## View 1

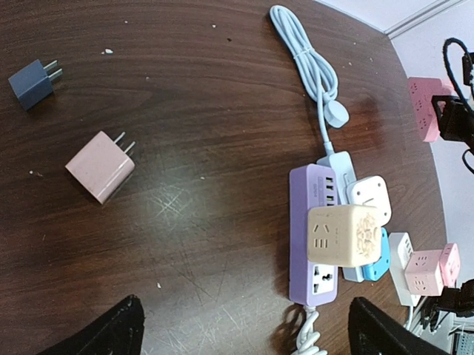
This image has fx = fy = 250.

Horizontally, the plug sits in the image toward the left.
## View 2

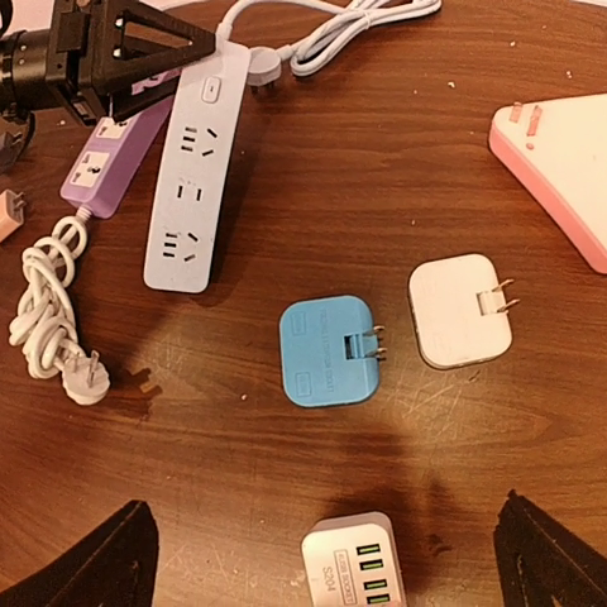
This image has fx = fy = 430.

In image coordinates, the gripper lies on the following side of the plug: right.
